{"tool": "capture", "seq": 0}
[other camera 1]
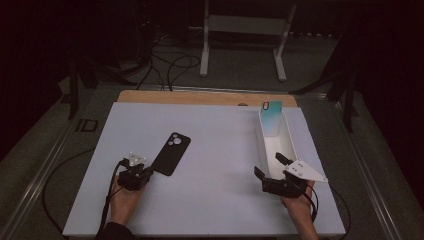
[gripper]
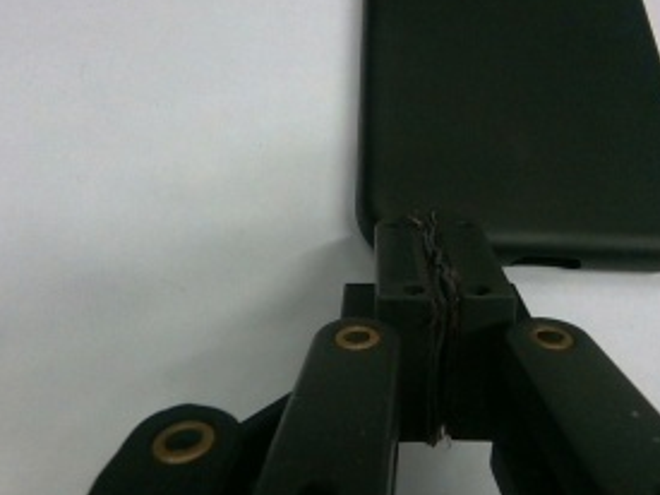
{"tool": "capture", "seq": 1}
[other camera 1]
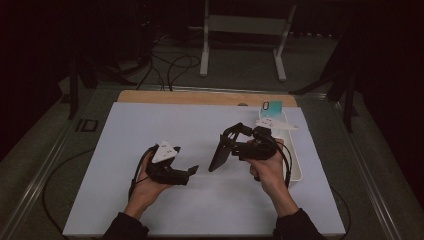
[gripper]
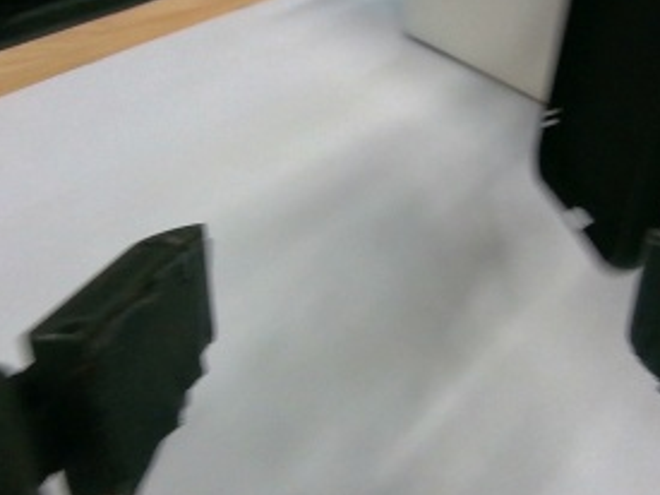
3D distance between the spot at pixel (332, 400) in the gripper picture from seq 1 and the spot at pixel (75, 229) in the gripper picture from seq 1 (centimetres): 15.6
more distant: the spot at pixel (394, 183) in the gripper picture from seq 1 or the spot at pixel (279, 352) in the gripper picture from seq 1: spot at pixel (394, 183) in the gripper picture from seq 1
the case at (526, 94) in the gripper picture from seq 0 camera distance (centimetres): 12.0
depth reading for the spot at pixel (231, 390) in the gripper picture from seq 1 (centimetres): 20.9
